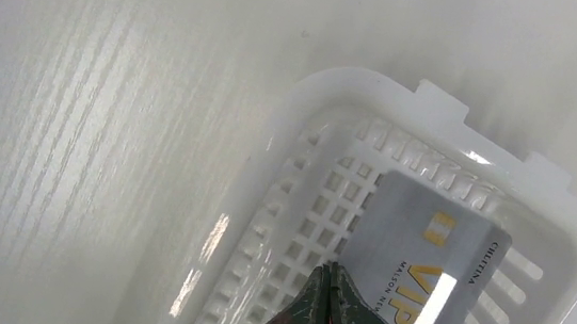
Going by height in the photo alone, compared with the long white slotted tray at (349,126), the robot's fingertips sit lower.
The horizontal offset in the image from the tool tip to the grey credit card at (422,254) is 0.03m right.
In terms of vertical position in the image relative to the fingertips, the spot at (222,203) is further up.
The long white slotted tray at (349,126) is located 0.05m from the end effector's fingertips.
